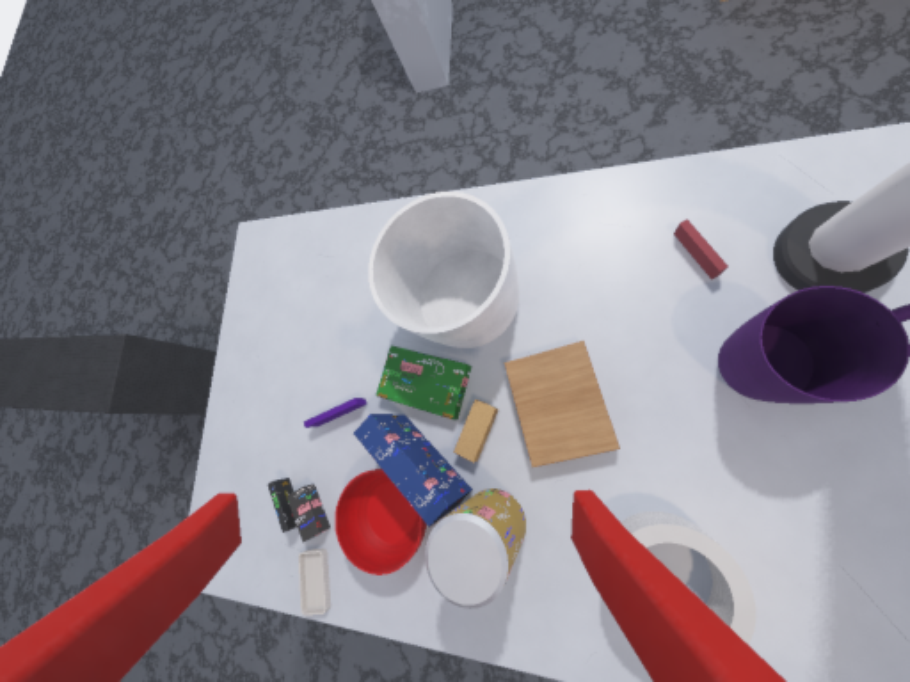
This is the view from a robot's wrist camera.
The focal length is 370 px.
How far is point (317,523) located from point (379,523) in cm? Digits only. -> 7.4
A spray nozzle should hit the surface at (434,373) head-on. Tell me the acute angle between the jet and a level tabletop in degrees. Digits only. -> 90
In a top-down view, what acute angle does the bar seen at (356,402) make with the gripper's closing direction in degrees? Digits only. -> 21
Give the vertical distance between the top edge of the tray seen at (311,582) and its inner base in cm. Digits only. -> 0.8
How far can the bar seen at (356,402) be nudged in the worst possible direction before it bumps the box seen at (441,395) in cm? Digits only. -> 2.3
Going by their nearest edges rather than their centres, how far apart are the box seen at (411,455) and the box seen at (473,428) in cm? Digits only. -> 1.7
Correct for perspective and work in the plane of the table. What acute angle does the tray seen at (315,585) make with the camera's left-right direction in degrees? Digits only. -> 80
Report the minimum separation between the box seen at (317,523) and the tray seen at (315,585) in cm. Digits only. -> 1.3
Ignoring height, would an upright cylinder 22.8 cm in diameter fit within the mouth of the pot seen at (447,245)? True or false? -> false
